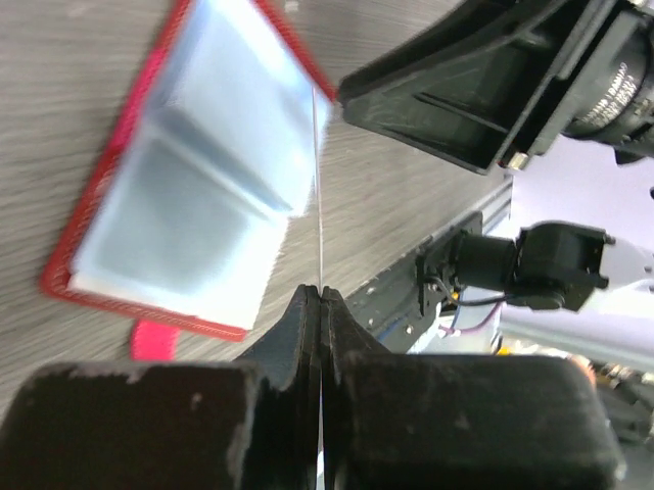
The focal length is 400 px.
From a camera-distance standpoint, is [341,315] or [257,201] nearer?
[341,315]

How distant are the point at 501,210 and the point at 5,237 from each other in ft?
2.191

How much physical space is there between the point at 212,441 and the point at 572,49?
20.2 cm

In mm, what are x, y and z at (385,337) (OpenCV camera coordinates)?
(52, 82, 365)

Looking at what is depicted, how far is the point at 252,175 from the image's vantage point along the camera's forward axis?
0.196 m

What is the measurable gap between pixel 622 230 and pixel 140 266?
27.92 inches

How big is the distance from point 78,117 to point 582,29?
0.645 ft

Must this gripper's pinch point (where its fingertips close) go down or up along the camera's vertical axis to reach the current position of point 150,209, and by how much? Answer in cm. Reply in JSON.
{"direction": "up", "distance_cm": 3.3}

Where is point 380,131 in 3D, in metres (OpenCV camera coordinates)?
(0.026, -0.058, 0.201)

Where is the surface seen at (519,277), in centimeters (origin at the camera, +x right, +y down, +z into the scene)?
(19.3, 3.0, 40.3)

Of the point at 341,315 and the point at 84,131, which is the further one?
the point at 84,131

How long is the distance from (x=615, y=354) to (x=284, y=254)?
0.652 meters

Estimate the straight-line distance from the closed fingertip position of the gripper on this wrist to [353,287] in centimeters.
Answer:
16.1

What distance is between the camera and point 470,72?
182mm

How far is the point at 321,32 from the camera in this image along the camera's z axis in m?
0.234

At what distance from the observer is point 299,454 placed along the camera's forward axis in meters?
0.063

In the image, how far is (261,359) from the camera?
79 millimetres

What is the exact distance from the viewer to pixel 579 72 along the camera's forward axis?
175 millimetres

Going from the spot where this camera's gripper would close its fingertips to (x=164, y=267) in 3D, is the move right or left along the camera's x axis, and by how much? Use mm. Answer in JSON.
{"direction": "left", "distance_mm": 64}

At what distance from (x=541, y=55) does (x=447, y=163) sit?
26.4 centimetres

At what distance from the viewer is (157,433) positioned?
1.19 inches

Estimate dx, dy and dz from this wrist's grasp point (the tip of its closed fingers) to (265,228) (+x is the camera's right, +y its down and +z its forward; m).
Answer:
(-0.030, -0.028, 0.061)

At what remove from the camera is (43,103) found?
0.128 m

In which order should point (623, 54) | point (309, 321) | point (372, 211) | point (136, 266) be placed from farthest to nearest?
point (372, 211)
point (623, 54)
point (136, 266)
point (309, 321)

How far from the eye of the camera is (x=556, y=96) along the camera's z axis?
186 mm

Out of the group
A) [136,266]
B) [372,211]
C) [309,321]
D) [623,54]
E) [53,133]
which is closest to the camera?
[309,321]

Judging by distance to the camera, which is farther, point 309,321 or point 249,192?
point 249,192
